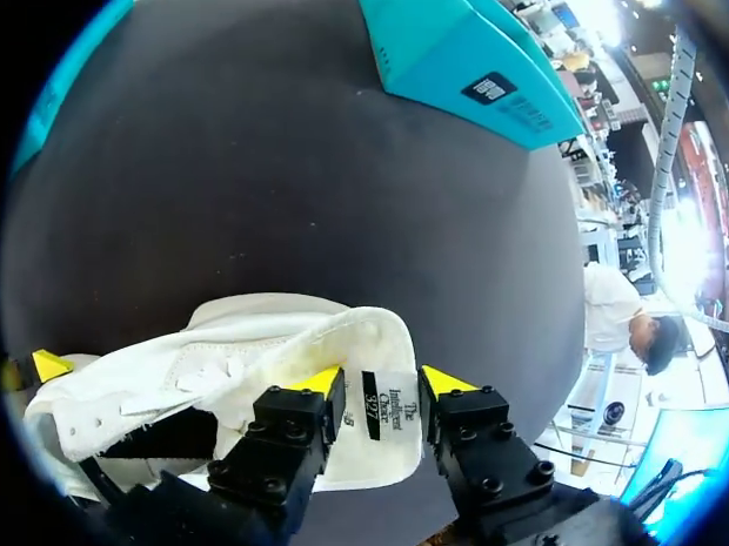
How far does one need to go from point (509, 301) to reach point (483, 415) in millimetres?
275

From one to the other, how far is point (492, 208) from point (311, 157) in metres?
0.236

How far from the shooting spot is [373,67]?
0.214m

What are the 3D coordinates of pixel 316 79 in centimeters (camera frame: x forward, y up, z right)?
(18.3, 18.8, -5.0)

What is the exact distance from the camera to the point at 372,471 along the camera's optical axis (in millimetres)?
107

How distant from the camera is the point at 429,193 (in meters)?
0.236

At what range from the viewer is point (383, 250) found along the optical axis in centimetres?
20.8

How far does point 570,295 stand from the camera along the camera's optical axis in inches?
17.46

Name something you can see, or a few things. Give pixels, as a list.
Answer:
- white shoe tongue (306, 336)

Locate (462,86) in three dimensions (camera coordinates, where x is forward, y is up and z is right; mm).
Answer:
(202, 211, 105)

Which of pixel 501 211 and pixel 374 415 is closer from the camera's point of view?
pixel 374 415

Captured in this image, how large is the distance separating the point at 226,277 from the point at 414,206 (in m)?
0.173

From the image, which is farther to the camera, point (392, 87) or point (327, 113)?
point (392, 87)

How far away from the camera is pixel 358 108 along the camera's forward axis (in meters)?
0.203

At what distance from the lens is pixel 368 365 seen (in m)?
0.119

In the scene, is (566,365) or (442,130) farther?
(566,365)

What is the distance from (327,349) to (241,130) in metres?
0.173

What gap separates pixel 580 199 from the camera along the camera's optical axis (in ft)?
4.853
